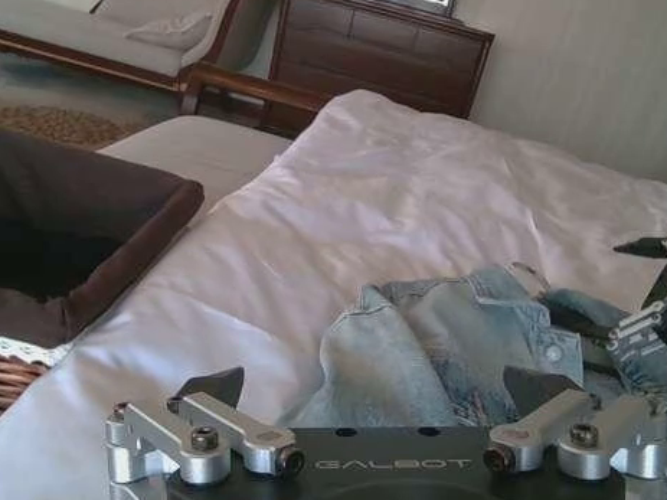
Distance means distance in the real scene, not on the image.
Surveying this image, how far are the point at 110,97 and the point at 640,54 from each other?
2.955 m

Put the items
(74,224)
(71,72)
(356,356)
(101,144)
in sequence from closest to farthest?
1. (356,356)
2. (74,224)
3. (101,144)
4. (71,72)

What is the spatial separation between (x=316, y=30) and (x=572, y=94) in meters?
1.532

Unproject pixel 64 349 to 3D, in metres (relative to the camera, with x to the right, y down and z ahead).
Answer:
(-0.190, 0.070, 0.405)

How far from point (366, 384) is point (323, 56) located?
2813 millimetres

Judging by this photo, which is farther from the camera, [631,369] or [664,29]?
[664,29]

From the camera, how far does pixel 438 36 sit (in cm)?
286.0

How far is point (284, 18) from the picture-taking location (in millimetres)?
2941

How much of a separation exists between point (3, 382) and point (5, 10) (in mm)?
3077

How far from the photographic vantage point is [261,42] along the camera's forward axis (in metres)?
3.189

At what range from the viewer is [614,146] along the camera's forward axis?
3.345 meters

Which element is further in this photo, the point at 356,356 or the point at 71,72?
the point at 71,72

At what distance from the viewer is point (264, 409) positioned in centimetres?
41.4

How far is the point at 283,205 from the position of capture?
0.733 m

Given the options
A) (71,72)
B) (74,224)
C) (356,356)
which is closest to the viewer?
(356,356)

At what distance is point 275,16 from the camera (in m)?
3.088

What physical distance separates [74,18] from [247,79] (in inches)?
71.00

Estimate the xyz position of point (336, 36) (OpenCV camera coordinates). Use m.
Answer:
(0.016, -1.102, 2.935)

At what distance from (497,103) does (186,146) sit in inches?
94.42

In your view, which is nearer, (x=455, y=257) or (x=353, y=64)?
(x=455, y=257)

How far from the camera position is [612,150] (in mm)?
3353

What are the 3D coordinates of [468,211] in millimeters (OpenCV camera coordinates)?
(217, -62, 908)

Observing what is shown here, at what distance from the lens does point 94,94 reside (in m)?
3.085
